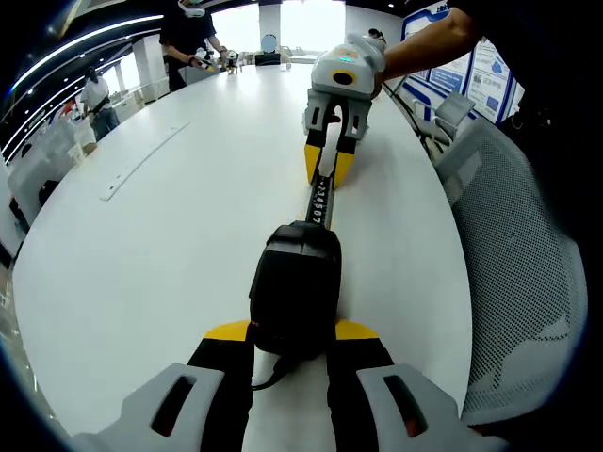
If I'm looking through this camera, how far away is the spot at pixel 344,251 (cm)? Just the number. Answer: 19.8
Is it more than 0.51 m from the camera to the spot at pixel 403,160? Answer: Nope.
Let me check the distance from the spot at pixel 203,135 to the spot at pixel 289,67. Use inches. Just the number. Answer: 46.4
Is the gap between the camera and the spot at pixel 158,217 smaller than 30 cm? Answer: Yep.
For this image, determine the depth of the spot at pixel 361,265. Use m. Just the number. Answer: 0.189
